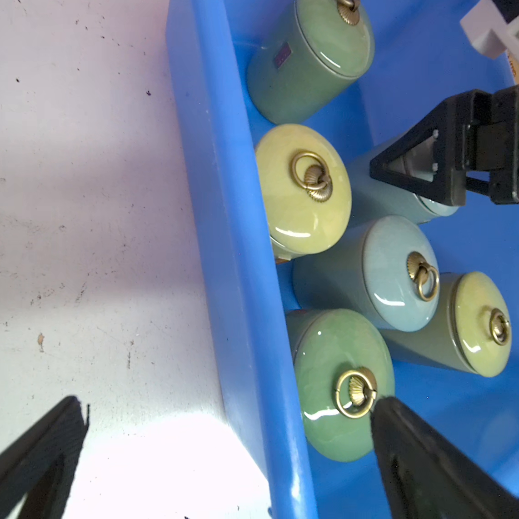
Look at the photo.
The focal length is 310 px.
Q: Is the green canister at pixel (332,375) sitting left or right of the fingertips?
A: right
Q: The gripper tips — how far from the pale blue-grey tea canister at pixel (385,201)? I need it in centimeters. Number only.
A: 23.9
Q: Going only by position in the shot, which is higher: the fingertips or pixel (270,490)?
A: the fingertips
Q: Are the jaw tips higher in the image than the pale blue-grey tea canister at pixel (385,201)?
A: no
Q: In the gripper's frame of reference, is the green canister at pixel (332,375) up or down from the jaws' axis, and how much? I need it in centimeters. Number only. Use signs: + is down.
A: 5.7
